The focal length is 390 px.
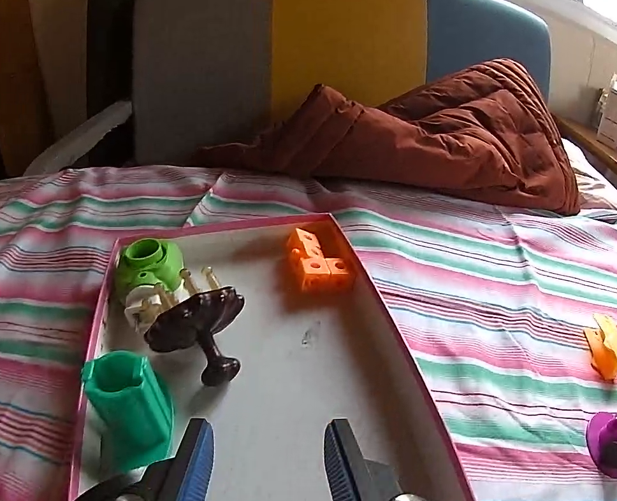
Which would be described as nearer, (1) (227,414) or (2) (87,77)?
(1) (227,414)

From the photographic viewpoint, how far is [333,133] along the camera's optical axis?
1.371 feet

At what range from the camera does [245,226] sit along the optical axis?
329mm

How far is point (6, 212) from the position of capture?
39.9 cm

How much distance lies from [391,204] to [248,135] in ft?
2.101

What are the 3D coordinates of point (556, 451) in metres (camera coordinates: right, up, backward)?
(0.169, -0.121, -0.196)

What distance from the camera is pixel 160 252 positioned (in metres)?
0.271

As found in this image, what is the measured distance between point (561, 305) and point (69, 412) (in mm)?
427

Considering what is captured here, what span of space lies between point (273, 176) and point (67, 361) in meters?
0.316

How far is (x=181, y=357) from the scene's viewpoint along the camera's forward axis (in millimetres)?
238

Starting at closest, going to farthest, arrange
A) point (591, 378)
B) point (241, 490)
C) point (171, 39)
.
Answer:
point (241, 490) < point (591, 378) < point (171, 39)

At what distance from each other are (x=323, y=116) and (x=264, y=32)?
610 millimetres

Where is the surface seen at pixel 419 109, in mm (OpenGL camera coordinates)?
(196, 252, -642)

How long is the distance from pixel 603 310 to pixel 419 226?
22.6 centimetres

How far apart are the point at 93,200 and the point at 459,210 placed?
1.432 ft

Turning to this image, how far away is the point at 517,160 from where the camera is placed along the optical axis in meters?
0.498

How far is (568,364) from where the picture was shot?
0.868ft

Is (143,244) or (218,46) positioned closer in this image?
(143,244)

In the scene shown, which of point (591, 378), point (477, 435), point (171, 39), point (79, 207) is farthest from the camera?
point (171, 39)

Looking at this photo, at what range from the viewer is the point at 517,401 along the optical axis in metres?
0.231

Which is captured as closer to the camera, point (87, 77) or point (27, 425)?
point (27, 425)

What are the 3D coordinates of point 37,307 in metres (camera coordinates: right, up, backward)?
(-0.234, -0.040, -0.279)

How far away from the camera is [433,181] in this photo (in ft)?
1.474
